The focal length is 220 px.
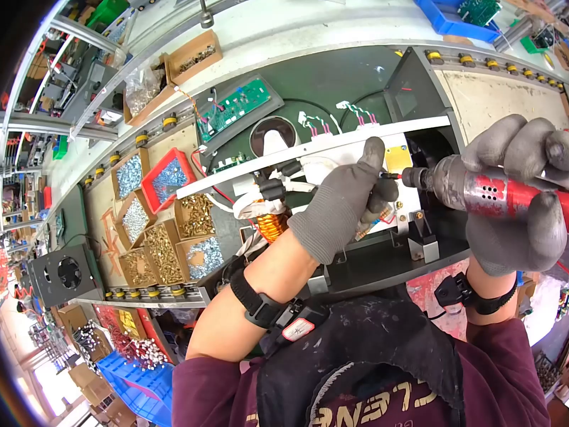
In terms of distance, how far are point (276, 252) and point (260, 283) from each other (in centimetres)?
3.6

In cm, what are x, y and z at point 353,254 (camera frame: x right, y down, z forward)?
(15.8, 9.5, 48.0)

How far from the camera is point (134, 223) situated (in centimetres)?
73.5

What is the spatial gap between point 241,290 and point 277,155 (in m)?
0.17

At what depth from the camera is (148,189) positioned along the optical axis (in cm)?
67.3

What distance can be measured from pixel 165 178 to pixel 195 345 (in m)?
0.62

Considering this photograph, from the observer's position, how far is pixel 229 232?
564mm

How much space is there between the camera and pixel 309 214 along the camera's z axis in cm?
20.2

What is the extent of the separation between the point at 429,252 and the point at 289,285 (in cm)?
20.2

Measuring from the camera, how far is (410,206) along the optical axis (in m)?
0.29

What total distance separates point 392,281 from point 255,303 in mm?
183

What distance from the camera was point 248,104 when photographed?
18.96 inches

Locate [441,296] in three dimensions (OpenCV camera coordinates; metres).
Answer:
(0.174, 0.095, 0.185)

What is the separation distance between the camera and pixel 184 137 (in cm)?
66.0

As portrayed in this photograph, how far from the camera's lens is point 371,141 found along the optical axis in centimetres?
19.2

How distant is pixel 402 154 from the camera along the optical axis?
274 millimetres

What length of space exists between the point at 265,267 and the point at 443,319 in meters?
0.64

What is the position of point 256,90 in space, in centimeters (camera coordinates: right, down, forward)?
(-7.8, -30.4, 48.2)
